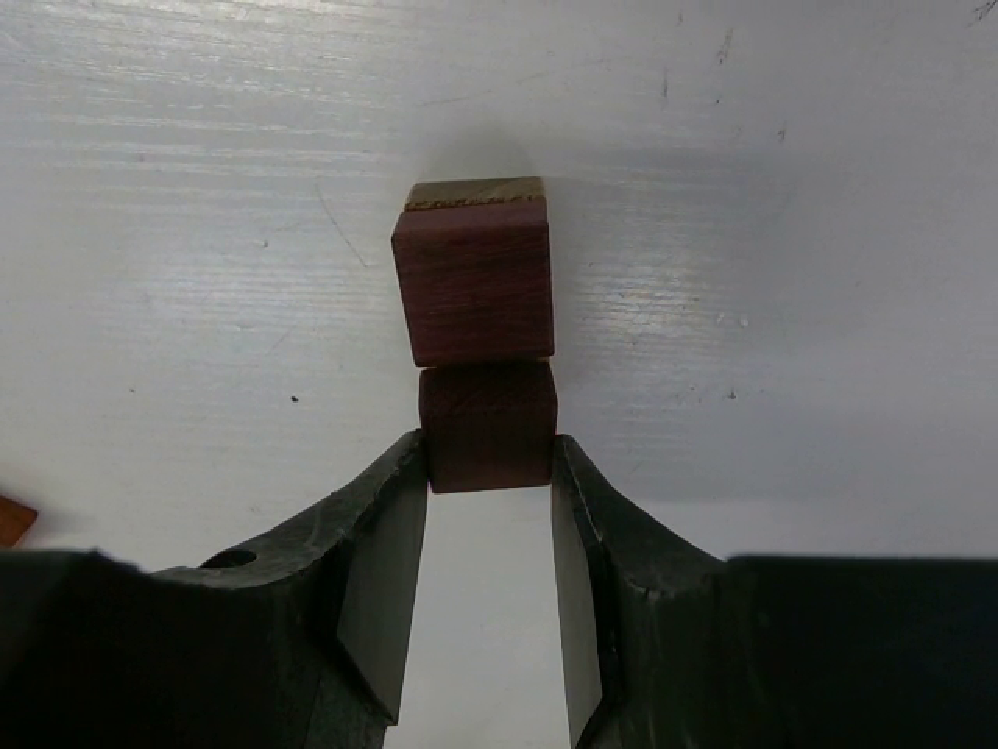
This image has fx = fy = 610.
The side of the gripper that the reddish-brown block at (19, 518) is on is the left.
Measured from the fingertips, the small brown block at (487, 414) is 0.015 metres away.
